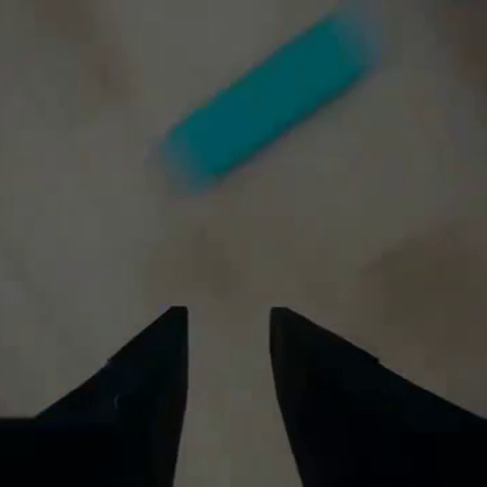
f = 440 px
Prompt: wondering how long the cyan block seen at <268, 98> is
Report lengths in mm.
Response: 91 millimeters.

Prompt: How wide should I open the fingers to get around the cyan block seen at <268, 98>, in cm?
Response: 2.6 centimeters.

